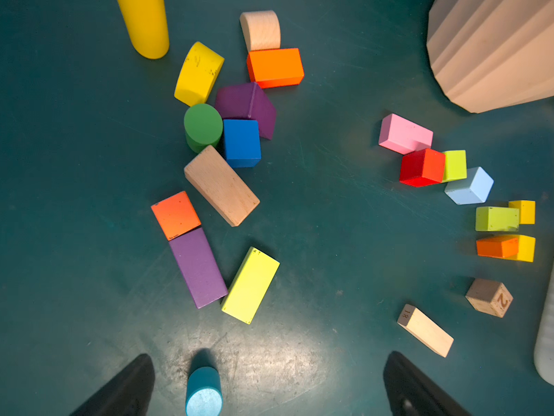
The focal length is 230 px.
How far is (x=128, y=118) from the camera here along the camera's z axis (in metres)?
0.196

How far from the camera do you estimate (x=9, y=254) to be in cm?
16.5

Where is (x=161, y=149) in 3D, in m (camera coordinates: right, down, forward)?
(-0.101, -0.047, 0.202)

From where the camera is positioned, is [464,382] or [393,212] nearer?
[393,212]

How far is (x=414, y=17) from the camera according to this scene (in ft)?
0.970

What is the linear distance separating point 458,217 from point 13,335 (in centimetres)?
46.4

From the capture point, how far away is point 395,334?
0.271 m

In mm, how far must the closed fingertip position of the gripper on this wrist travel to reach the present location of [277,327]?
146

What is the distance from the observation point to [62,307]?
0.568 ft

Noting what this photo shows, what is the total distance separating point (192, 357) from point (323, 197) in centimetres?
19.1

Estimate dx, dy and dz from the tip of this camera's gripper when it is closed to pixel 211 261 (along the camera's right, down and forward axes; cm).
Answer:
(-5.4, -1.3, 10.5)

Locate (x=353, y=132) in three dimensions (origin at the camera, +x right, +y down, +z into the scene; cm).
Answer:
(8.3, -7.5, 26.4)

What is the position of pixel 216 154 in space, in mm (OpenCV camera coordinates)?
(-49, -39, 188)

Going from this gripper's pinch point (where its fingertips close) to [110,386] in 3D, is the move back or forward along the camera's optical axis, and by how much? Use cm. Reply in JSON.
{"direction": "back", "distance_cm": 2.1}

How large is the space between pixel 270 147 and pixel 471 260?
300 millimetres

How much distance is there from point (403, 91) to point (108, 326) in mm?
376

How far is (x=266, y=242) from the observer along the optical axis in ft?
0.747

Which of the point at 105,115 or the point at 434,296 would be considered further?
the point at 434,296

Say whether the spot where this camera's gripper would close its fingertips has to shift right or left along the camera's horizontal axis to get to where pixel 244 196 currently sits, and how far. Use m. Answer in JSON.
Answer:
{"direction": "left", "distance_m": 0.024}

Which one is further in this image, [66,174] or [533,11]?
[533,11]

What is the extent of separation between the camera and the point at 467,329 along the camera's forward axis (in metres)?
0.307

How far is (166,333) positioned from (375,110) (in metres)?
0.302

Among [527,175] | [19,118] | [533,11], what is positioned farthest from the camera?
[527,175]

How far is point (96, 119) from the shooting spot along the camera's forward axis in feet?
0.618

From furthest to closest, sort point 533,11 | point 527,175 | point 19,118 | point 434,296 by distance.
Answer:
point 527,175 > point 434,296 > point 533,11 > point 19,118

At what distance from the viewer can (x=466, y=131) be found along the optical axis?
1.040 feet

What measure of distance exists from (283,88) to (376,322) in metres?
0.259
